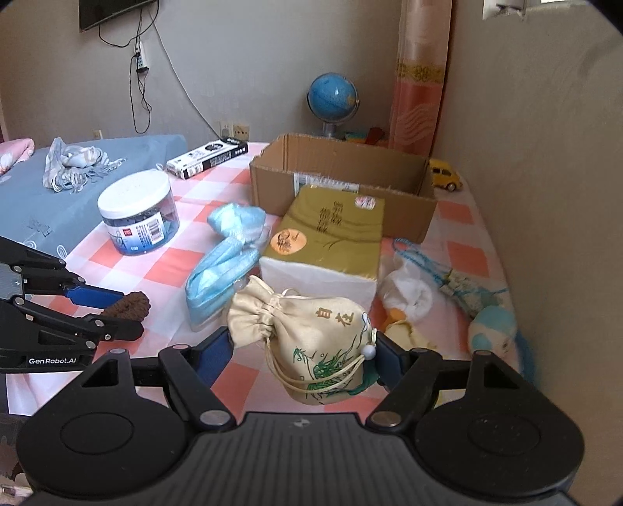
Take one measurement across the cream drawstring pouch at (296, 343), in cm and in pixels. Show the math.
Physical size ≈ 6.8 cm
Opposite edges: (229, 327), (373, 362)
Apparent size = √((373 − 229)² + (362 − 327)²) = 148 px
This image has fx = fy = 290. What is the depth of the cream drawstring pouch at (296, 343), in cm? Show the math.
Distance = focal length × physical size ÷ apparent size = 290 × 6.8 ÷ 148 = 13.3 cm
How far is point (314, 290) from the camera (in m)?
0.235
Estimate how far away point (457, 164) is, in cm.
57.1
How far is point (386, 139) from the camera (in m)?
1.149
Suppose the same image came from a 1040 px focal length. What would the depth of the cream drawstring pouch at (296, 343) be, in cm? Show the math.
Distance = focal length × physical size ÷ apparent size = 1040 × 6.8 ÷ 148 = 47.8 cm
